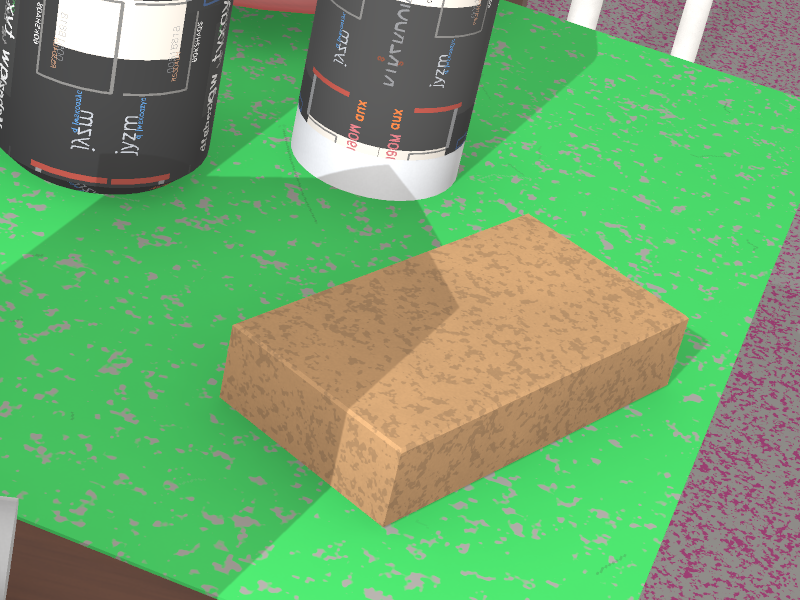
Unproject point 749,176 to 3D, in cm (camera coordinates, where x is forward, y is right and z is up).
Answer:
(70.5, 12.2, 4.3)

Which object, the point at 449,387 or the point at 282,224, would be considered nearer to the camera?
the point at 449,387

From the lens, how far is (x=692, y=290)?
0.632 metres

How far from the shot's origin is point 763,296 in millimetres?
1964

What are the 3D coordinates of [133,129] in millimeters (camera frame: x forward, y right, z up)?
(594, -78, 50)

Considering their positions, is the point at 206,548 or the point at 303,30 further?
the point at 303,30

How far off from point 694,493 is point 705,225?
40.53 inches

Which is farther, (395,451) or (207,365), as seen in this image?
(207,365)

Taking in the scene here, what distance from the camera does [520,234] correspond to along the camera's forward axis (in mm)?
589

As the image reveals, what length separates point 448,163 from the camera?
647 mm

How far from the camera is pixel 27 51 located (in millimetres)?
587

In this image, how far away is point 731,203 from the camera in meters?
0.685

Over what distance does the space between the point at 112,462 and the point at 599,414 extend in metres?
0.138

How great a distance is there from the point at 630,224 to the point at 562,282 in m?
0.095

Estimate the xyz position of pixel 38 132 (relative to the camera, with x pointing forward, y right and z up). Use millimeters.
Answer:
(597, -107, 49)

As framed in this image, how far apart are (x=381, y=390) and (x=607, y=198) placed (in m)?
0.186

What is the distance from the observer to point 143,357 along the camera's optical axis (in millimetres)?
545

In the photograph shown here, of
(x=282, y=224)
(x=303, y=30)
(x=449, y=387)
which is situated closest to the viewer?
(x=449, y=387)

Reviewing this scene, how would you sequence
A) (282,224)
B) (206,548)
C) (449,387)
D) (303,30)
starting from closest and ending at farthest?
(206,548), (449,387), (282,224), (303,30)

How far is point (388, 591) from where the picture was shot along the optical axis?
485 millimetres

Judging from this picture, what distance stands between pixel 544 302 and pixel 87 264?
0.429 feet

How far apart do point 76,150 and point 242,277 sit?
2.46 inches

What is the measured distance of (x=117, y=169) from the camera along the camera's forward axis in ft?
1.970
